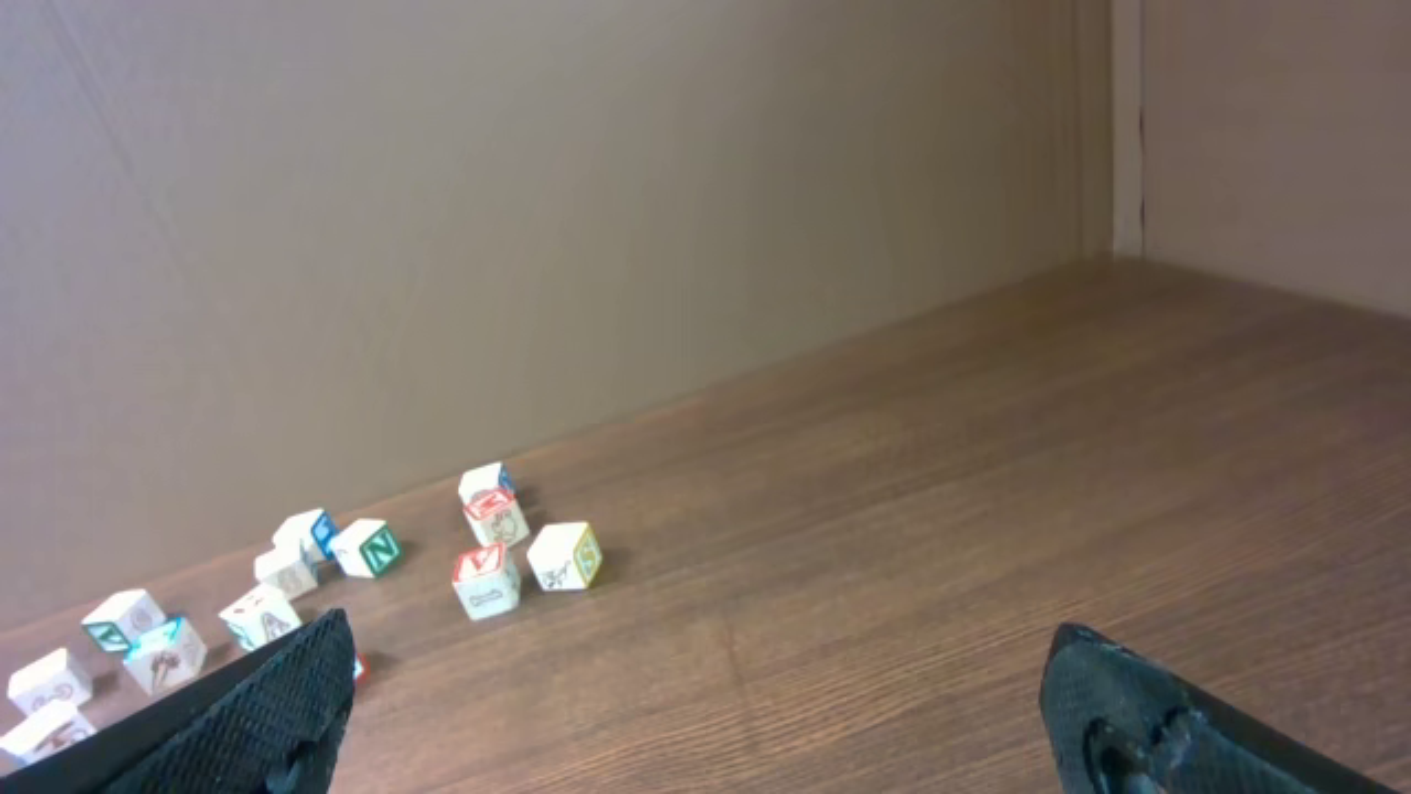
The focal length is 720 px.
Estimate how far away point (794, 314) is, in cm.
64.7
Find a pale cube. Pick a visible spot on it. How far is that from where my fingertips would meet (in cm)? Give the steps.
Where the fingertips would meet: at (697, 658), depth ≈ 9.5 cm
Pale cube: at (565, 554), depth ≈ 42.4 cm
Forward = object depth − fingertip depth = 42.4 − 9.5 = 32.9 cm
Right of the fingertips ≈ -7.9 cm
Down from the fingertips ≈ 5.9 cm
Total distance = √(forward² + right² + down²) = √(32.9² + (-7.9)² + 5.9²) = 34.3 cm
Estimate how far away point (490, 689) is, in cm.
37.7
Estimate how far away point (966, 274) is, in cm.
67.0
